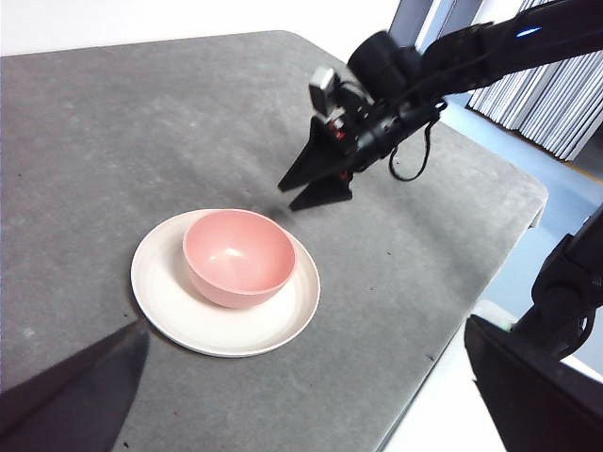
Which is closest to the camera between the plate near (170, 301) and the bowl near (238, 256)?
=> plate
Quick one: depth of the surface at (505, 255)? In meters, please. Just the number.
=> 0.680
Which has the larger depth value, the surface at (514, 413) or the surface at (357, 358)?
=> surface at (357, 358)
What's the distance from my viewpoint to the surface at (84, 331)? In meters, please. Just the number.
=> 0.394
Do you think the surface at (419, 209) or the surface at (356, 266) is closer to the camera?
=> surface at (356, 266)
